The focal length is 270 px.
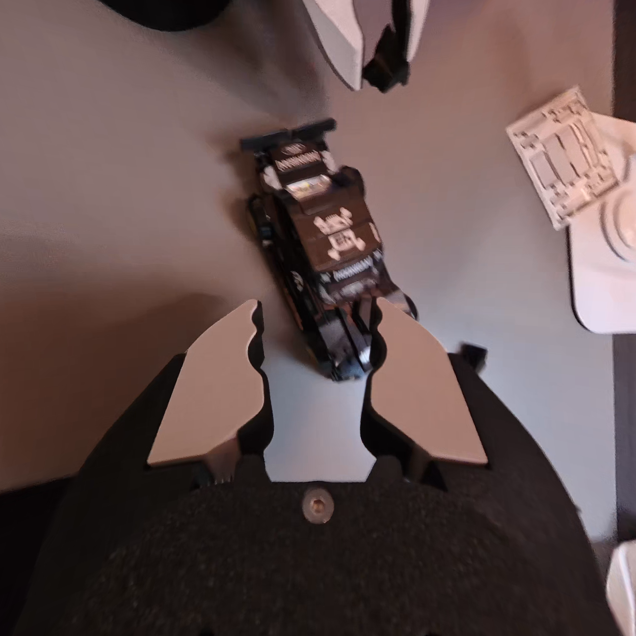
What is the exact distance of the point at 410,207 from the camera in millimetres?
220

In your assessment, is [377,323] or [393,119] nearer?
[377,323]

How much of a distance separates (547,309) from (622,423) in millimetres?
147

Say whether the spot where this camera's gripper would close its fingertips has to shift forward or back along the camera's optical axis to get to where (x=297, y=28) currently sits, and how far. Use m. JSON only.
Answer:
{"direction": "forward", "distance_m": 0.058}

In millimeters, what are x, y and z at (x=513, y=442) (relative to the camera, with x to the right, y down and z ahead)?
(47, 30, 64)

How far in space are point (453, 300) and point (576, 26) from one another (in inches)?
13.31

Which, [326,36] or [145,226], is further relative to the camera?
[145,226]

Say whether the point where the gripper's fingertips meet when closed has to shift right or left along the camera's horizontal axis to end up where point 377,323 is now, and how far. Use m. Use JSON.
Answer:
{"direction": "right", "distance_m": 0.026}

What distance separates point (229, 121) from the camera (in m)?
0.19

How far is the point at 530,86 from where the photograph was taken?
0.26 meters

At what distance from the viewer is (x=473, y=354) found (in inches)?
8.55

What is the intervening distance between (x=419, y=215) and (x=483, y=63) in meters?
0.17

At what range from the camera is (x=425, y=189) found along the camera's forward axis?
224 millimetres

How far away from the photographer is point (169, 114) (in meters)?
0.18

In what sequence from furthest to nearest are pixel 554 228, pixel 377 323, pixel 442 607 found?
pixel 554 228 → pixel 377 323 → pixel 442 607

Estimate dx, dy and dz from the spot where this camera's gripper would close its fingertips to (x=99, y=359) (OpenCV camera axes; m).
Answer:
(-0.130, 0.033, 0.015)

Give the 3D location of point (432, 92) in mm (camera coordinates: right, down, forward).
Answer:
(99, -195, 231)

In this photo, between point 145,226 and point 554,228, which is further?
point 554,228

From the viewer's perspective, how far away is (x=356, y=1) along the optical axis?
21.6 cm

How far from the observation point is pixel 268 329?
18.5 centimetres

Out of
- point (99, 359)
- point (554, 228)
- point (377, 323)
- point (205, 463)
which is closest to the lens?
point (205, 463)

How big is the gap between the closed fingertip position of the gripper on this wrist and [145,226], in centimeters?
12.2

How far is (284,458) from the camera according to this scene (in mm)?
183

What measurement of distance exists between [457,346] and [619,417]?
20.5 cm

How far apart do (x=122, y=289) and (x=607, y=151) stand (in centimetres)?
46.1

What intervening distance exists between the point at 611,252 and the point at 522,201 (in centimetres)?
11.8

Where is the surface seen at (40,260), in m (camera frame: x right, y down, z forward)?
(-0.160, -0.033, 0.154)
